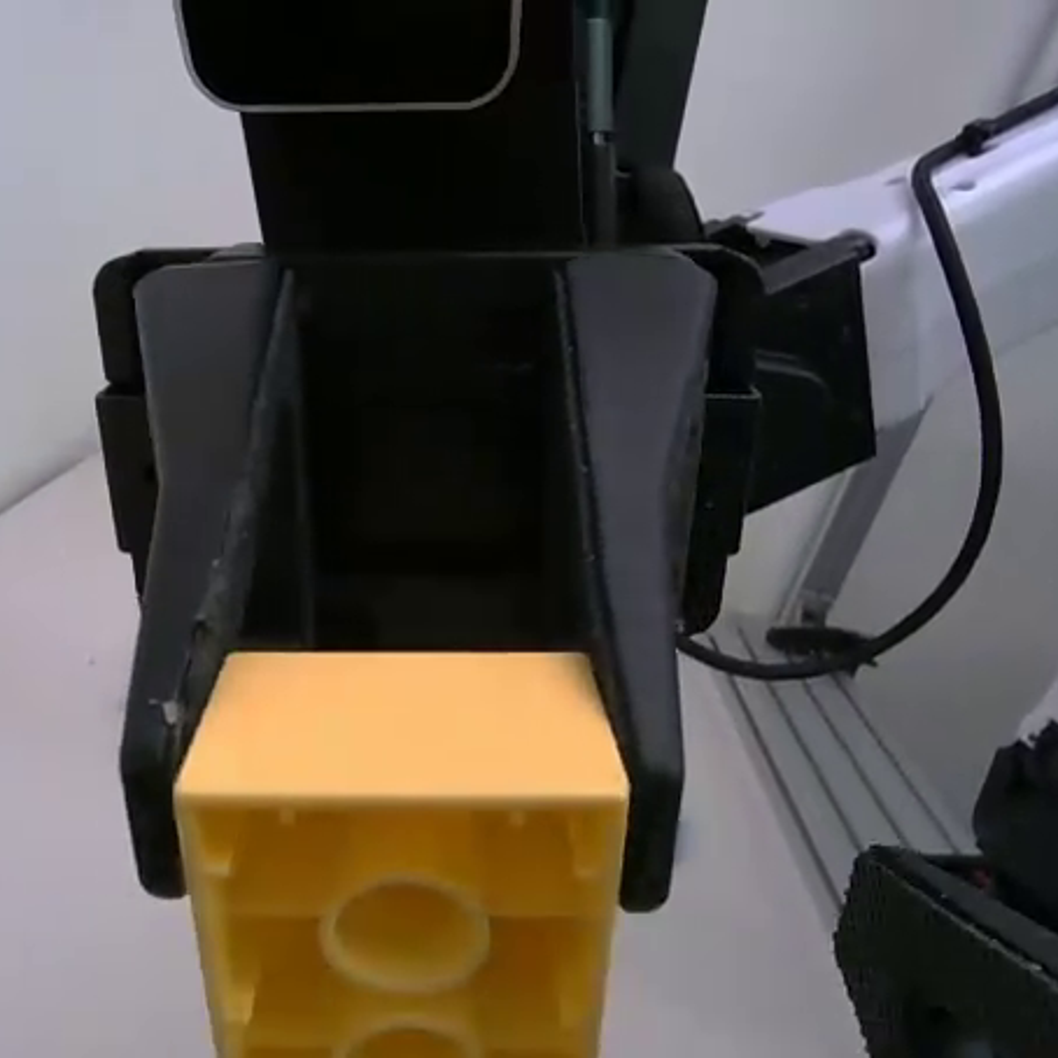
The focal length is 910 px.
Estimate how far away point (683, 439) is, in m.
0.095
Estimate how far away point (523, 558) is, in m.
0.146
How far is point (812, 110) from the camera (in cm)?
71.5
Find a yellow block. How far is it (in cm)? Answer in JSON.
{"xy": [401, 730], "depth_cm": 6.6}
